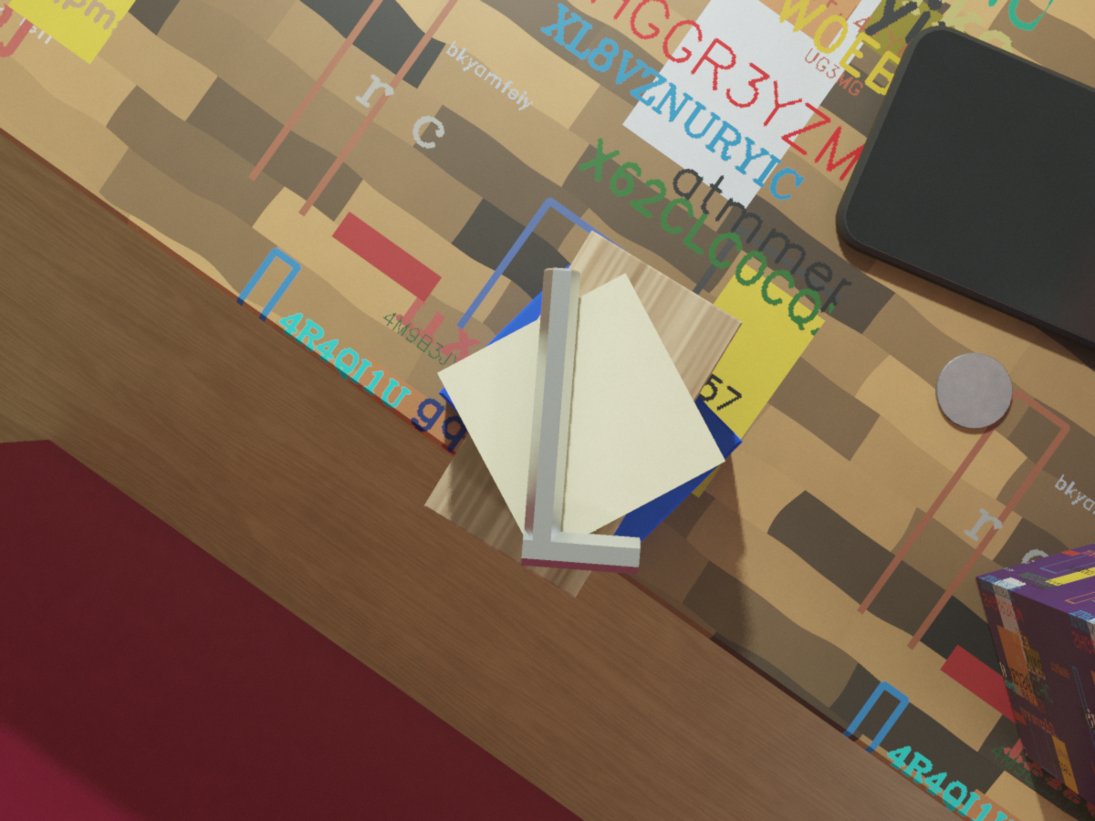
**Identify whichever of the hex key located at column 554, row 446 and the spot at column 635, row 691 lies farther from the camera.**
the spot at column 635, row 691

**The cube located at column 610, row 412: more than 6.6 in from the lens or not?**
yes

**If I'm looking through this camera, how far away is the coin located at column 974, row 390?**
~17.1 in

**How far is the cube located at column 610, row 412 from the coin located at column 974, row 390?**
~7.0 in

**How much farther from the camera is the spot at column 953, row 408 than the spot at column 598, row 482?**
~5.0 in

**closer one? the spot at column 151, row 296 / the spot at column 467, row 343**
the spot at column 467, row 343

